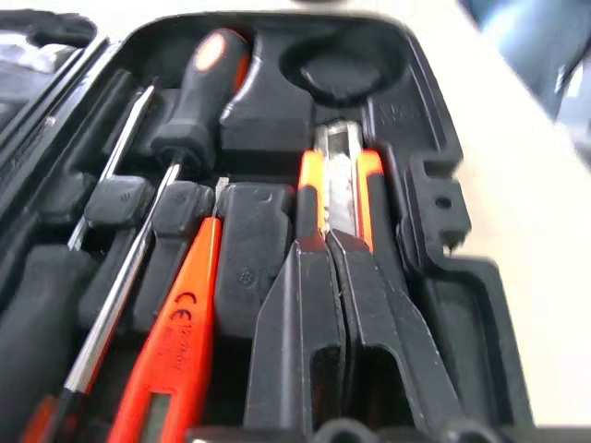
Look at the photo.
- measured distance the surface at (338, 66) to the surface at (522, 145) (centimeters): 9
- the surface at (215, 267) depth value (centimeters): 11
- estimated depth of the surface at (246, 254) (centimeters): 10
